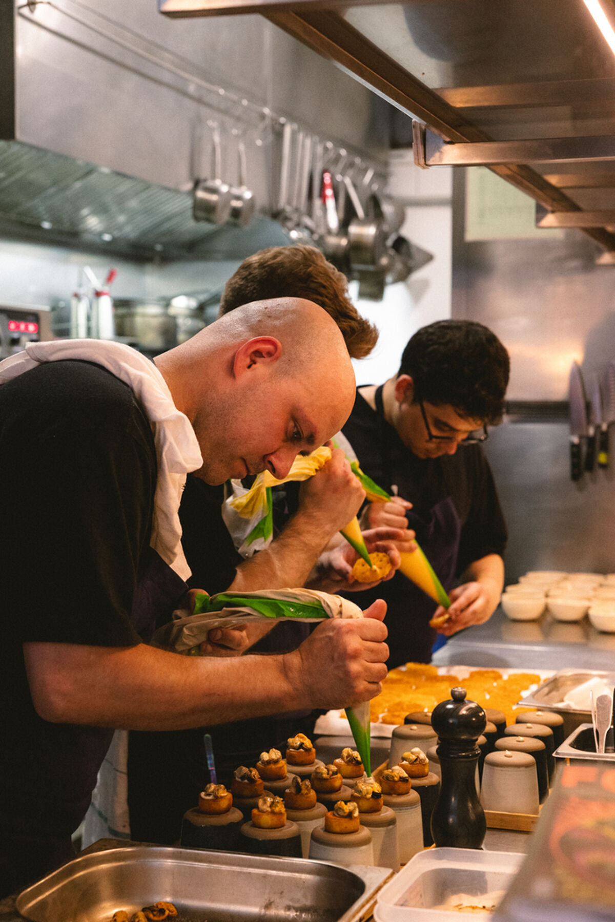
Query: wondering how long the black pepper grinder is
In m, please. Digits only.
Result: 0.21
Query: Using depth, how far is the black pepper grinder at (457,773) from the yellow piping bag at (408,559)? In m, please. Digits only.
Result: 0.89
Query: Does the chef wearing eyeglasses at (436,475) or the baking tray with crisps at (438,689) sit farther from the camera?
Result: chef wearing eyeglasses
